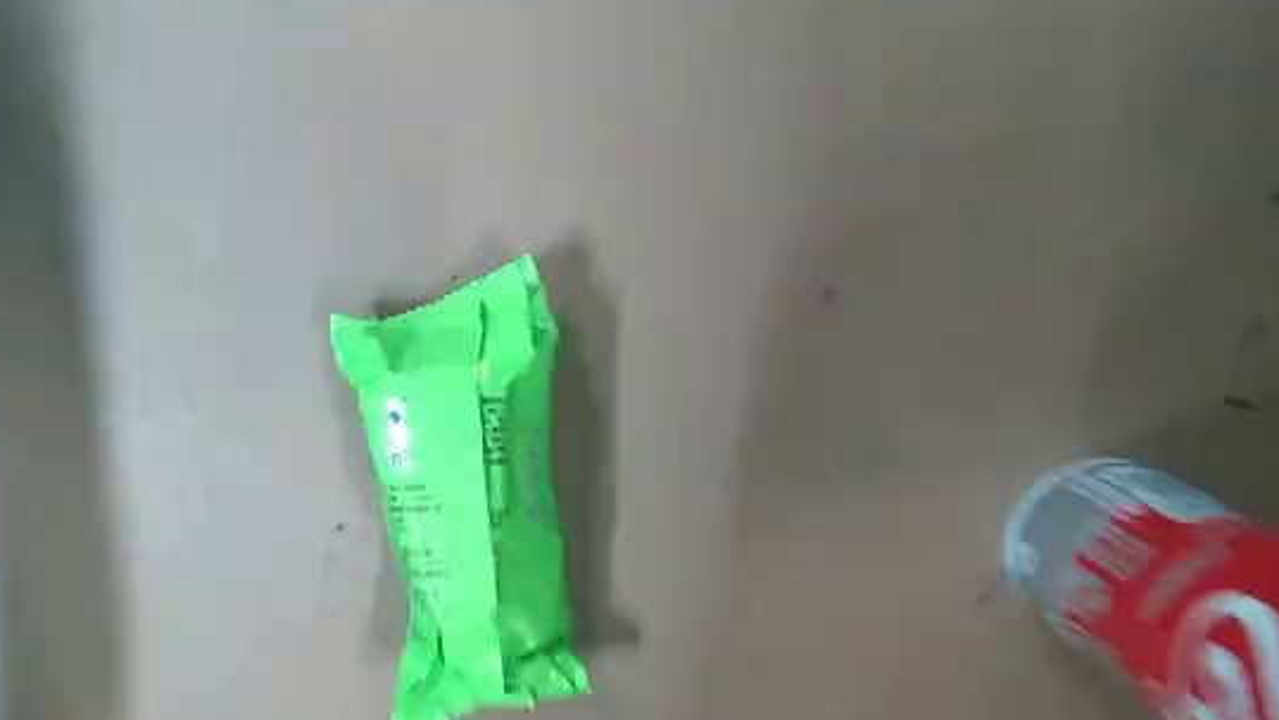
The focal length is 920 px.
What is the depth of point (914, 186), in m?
0.25
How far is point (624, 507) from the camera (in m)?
0.27
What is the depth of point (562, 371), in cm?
26.4
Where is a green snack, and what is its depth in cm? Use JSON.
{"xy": [448, 379], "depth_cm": 22.9}
